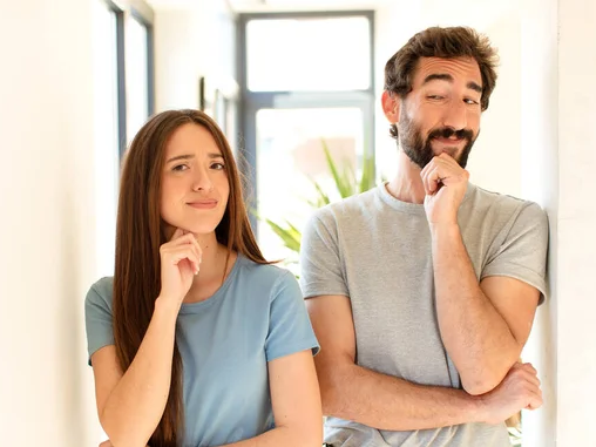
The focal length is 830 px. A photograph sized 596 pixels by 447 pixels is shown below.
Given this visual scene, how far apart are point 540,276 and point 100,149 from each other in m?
1.86

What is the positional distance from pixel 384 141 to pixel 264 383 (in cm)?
422

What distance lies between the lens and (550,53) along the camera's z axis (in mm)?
1801

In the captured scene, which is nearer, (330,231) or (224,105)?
(330,231)

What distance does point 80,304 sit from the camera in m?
1.79

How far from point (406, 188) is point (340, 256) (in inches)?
9.1

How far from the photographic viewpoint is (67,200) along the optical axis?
66.4 inches

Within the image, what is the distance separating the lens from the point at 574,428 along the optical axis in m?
1.75

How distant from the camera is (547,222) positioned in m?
1.83

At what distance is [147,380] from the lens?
1.53 meters

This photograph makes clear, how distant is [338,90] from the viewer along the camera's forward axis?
6.19m

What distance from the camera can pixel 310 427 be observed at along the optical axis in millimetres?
1606

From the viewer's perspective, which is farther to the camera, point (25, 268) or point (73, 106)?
point (73, 106)

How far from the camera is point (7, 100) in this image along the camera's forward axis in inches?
54.2

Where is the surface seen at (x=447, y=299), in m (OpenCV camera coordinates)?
(0.31, 0.16, 1.71)

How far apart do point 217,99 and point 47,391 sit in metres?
3.96

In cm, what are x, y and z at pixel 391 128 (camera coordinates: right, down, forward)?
(23, -24, 207)

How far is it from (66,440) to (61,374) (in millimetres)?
139

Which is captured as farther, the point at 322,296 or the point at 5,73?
the point at 322,296

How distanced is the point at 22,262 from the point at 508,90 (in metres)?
3.40

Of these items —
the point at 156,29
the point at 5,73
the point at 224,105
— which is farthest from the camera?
the point at 224,105

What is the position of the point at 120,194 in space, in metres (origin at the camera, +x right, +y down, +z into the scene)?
(-0.37, -0.06, 1.72)

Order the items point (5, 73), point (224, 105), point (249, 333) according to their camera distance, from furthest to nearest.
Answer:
1. point (224, 105)
2. point (249, 333)
3. point (5, 73)
